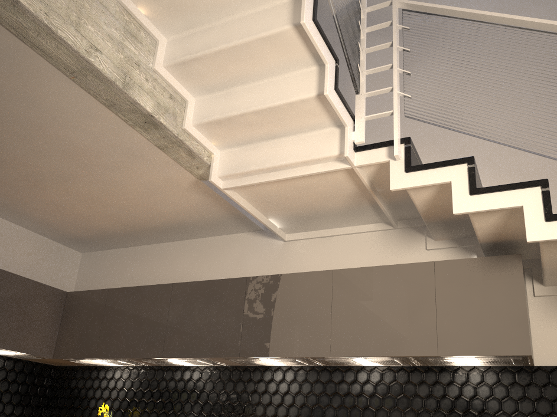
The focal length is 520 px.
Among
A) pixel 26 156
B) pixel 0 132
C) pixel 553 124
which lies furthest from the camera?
pixel 26 156

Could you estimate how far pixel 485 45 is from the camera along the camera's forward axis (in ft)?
8.61

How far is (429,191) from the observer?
8.81ft

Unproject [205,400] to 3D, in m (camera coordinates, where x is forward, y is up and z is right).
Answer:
(3.56, -1.33, -0.51)

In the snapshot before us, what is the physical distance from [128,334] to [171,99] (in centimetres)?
177

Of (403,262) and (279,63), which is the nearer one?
(279,63)

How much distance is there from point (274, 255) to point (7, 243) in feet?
6.94

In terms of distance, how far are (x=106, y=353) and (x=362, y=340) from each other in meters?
1.90

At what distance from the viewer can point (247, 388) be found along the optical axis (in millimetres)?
3456

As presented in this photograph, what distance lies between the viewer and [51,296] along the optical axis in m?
3.98

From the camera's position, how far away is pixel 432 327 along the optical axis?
2.75m

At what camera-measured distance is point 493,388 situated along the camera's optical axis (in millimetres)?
2799

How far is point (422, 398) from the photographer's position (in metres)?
2.94

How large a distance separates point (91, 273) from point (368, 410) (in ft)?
9.06

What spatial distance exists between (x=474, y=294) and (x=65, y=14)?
234cm

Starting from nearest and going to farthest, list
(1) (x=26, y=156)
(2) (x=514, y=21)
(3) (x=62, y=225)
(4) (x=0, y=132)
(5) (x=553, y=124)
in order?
(5) (x=553, y=124) → (2) (x=514, y=21) → (4) (x=0, y=132) → (1) (x=26, y=156) → (3) (x=62, y=225)

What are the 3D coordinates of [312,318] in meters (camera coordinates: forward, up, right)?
(3.08, -0.66, 0.20)

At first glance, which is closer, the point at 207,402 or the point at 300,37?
the point at 300,37

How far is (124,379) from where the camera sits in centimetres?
395

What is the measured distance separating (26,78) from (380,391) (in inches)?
99.3

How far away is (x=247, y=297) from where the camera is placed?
3.35 meters

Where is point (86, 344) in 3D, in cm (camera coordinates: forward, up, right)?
(381, -100, -141)

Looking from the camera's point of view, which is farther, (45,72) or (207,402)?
(207,402)
